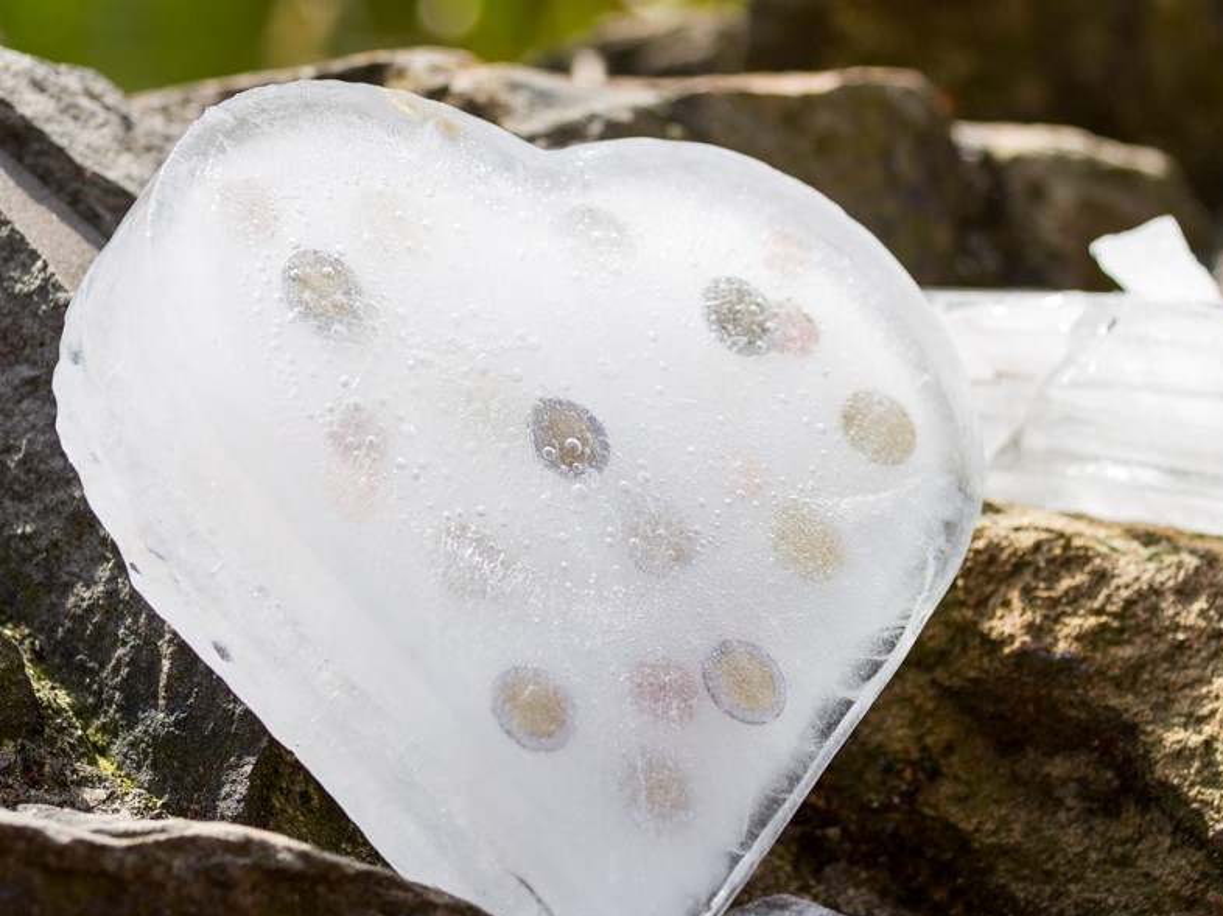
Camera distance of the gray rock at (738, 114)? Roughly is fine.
90 cm.
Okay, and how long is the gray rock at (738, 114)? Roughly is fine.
30 cm.
